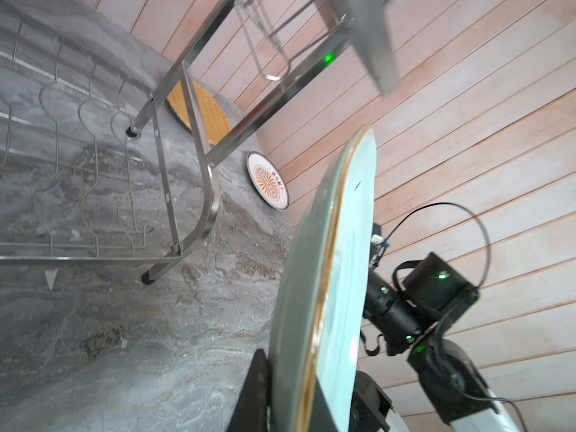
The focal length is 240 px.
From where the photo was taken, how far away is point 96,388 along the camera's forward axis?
220 mm

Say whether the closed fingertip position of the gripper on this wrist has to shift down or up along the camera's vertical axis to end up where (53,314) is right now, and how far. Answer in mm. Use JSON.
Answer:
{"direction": "down", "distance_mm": 34}

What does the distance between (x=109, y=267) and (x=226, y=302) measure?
0.18m

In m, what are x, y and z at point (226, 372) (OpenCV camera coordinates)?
(-0.088, 0.209, 0.337)

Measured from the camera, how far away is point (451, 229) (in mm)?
597

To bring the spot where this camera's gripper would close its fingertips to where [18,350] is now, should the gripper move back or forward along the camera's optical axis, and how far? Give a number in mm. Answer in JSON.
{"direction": "forward", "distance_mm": 100}

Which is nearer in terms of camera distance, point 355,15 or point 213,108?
point 355,15

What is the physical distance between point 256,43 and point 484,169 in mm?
648

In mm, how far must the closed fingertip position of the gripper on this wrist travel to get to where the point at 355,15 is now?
139

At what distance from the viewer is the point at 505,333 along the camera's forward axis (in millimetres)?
535

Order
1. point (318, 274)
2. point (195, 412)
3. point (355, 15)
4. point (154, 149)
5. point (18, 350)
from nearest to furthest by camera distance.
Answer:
1. point (318, 274)
2. point (355, 15)
3. point (18, 350)
4. point (195, 412)
5. point (154, 149)

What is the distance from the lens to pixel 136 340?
10.47 inches

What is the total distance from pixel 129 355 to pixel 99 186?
0.20 m

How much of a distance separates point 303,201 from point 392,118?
0.33m

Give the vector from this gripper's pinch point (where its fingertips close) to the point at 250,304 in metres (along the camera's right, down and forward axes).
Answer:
(-0.065, 0.098, 0.346)

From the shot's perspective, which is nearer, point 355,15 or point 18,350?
point 355,15

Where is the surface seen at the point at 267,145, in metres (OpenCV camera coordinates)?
(-0.076, -0.236, 0.877)

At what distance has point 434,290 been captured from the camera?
0.31m

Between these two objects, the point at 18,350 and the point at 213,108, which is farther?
the point at 213,108

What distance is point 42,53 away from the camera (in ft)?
1.08

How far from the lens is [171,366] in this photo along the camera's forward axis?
0.28m

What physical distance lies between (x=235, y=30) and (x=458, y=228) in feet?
2.36

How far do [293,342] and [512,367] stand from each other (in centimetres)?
71.1

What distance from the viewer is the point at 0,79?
274mm

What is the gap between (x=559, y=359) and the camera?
0.49m

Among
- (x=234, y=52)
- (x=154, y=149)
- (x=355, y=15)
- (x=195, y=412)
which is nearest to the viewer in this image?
(x=355, y=15)

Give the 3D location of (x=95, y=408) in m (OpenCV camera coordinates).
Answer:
(-0.179, 0.167, 0.214)
